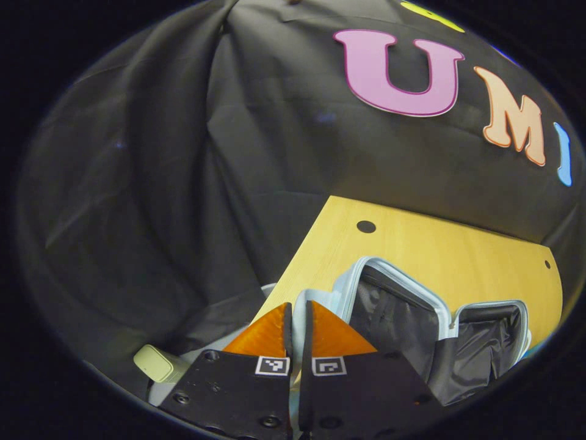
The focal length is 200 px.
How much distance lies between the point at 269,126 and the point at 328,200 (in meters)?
0.318

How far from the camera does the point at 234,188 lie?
64.3cm

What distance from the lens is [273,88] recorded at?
0.431 metres

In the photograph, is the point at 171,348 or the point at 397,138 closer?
the point at 397,138

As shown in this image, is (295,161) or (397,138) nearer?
(397,138)

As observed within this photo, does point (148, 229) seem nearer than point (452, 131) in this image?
No

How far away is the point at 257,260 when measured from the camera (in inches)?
32.82

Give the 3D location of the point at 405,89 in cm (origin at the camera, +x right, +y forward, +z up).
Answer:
(26.4, 31.1, 36.3)

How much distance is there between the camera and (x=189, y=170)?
1.647 feet

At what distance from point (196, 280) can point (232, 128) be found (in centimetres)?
60.0

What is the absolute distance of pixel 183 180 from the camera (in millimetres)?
496

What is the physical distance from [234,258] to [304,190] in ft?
1.311

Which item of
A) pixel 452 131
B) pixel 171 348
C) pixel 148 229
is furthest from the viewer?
pixel 171 348

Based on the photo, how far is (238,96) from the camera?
1.521 ft

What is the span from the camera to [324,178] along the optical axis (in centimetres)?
58.2

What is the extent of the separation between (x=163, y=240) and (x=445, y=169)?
84.3 centimetres

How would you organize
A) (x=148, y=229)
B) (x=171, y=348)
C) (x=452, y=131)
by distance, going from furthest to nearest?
(x=171, y=348) > (x=148, y=229) > (x=452, y=131)

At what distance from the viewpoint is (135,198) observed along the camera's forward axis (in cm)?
37.9

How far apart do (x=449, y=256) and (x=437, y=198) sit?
0.212m

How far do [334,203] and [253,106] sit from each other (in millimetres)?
425

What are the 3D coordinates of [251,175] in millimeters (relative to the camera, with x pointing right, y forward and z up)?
(-140, 623, 169)

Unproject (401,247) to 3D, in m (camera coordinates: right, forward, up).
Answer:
(0.259, 0.414, -0.073)

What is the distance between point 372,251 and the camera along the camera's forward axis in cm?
41.4
